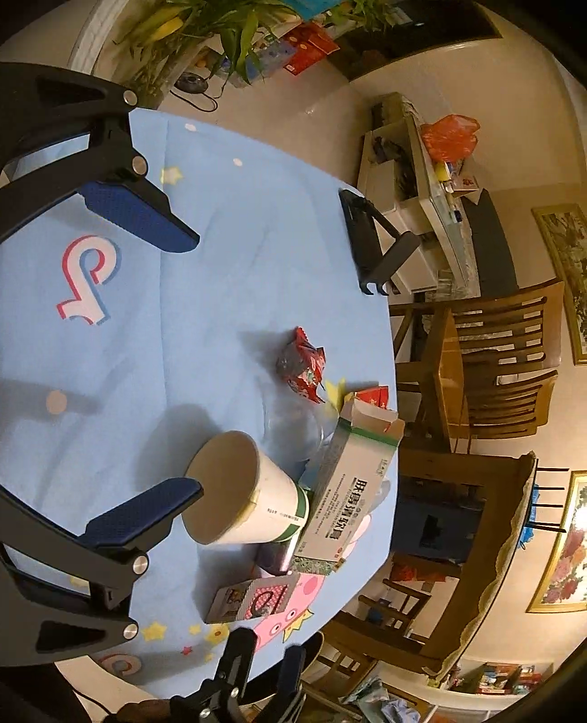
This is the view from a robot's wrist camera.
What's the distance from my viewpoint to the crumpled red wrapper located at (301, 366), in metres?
~0.207 m
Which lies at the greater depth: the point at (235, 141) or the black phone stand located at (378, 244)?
the black phone stand located at (378, 244)
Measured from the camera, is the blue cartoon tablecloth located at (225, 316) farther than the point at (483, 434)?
no
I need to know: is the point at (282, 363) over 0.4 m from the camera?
no
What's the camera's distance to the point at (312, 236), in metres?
~0.265 m
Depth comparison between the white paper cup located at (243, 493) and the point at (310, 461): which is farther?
the point at (310, 461)
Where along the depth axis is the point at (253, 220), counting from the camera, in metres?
~0.213 m
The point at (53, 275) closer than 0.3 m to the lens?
yes
